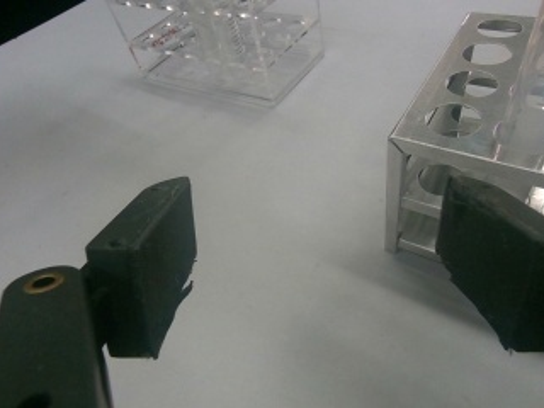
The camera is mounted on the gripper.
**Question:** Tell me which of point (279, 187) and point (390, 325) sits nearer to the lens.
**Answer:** Point (390, 325).

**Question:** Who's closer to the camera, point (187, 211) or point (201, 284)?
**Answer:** Point (187, 211).

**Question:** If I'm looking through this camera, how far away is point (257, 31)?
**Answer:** Approx. 24.0 cm.

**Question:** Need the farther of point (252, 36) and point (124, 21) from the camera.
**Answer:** Point (124, 21).

